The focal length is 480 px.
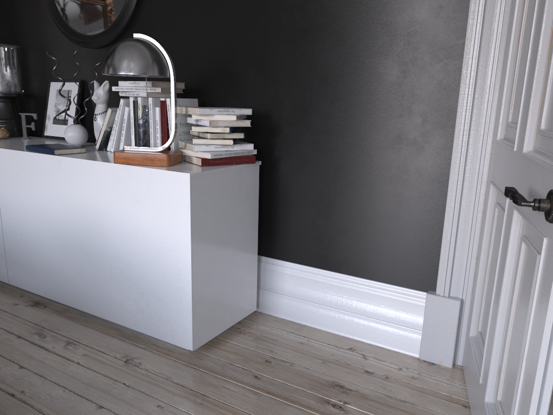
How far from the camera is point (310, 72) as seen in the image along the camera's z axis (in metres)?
2.37

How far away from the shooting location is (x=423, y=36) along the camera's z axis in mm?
2075

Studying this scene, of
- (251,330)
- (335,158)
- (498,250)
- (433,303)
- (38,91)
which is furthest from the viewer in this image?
(38,91)

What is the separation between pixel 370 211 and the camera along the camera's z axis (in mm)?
2355

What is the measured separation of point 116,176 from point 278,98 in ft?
2.98

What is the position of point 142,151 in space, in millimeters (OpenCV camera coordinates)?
(-646, -318, 2304)

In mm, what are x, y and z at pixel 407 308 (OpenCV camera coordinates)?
(638, 447, 2332)

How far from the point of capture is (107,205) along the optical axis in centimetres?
235

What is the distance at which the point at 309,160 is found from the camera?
2.47 metres

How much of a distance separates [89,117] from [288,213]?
1629mm

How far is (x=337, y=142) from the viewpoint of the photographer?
7.79 feet

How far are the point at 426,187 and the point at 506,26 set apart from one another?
724 mm

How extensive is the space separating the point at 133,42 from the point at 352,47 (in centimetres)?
100

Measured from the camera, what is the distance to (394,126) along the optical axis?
2.21 meters

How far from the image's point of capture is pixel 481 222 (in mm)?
2102

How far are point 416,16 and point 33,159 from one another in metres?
2.06

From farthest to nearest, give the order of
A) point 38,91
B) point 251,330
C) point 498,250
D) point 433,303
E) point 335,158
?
point 38,91
point 251,330
point 335,158
point 433,303
point 498,250

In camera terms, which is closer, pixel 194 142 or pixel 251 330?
pixel 194 142

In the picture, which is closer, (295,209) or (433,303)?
(433,303)

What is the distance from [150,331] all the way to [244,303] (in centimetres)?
51

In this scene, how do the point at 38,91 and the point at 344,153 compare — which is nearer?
the point at 344,153

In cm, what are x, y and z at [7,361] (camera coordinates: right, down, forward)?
(-123, 66, 220)

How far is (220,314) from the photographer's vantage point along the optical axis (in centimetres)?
240
